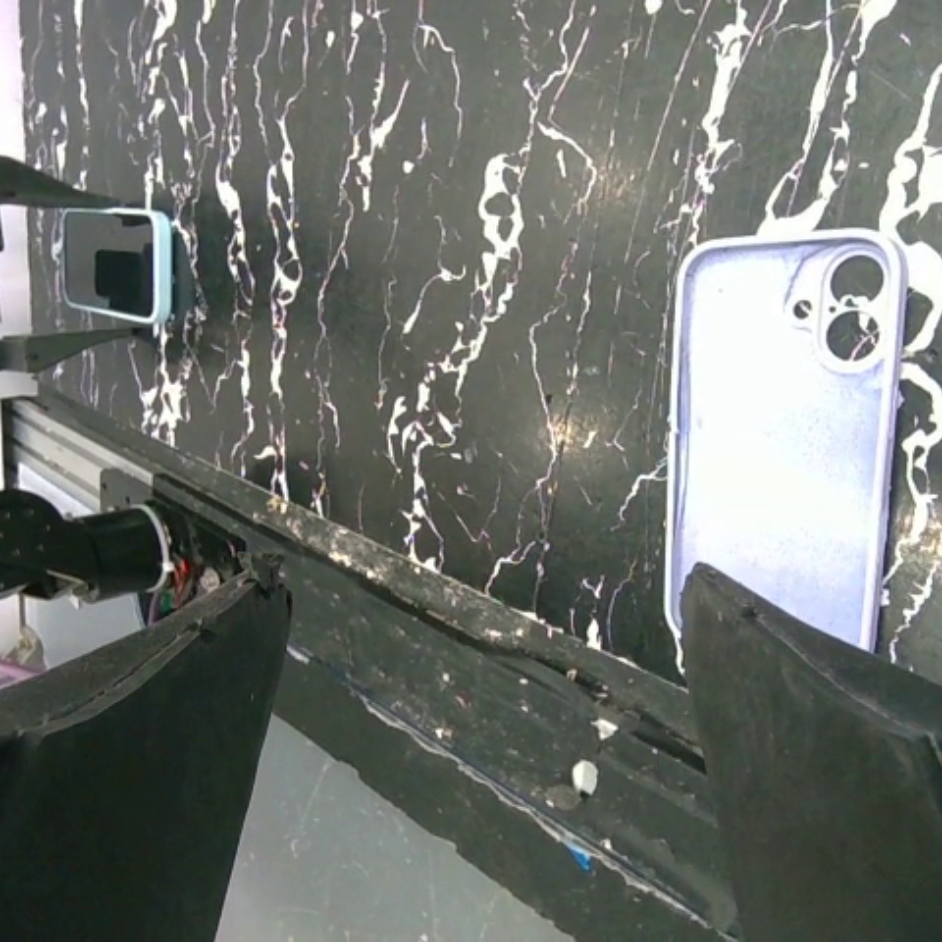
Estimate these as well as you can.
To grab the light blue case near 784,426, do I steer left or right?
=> right
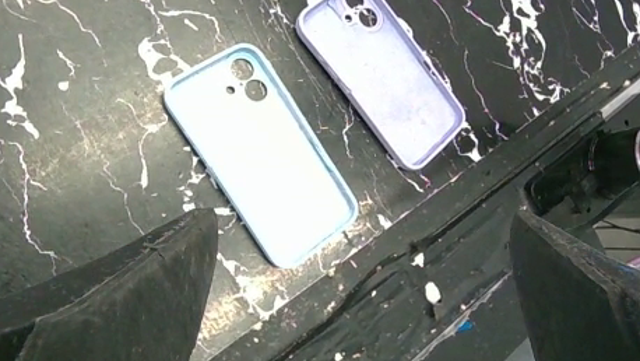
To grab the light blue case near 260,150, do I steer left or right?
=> left
